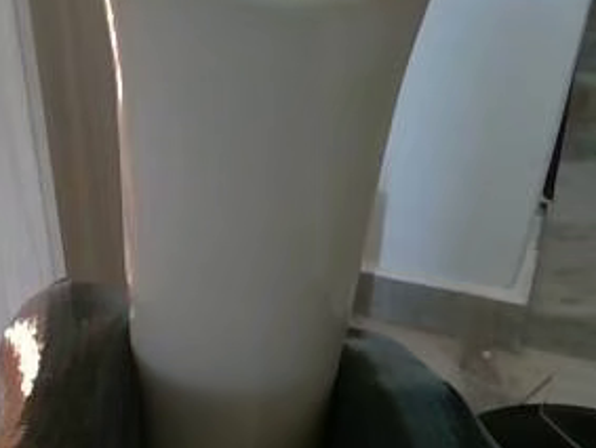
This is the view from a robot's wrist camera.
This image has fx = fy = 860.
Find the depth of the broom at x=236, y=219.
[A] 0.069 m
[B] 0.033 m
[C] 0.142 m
A
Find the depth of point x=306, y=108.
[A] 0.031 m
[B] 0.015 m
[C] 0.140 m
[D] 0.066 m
D
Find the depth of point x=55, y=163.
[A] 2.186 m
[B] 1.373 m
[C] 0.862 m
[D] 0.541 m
C
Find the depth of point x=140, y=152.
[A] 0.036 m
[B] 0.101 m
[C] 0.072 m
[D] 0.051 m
C
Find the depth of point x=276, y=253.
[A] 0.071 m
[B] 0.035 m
A
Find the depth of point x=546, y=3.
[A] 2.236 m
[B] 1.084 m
B
